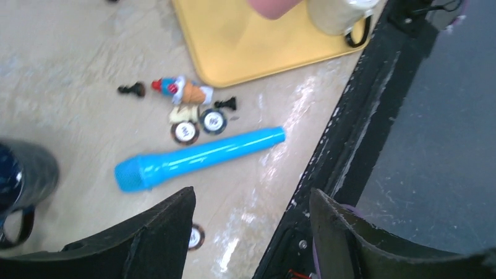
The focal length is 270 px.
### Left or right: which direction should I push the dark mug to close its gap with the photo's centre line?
right

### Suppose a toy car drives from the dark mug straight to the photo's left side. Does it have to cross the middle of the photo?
no

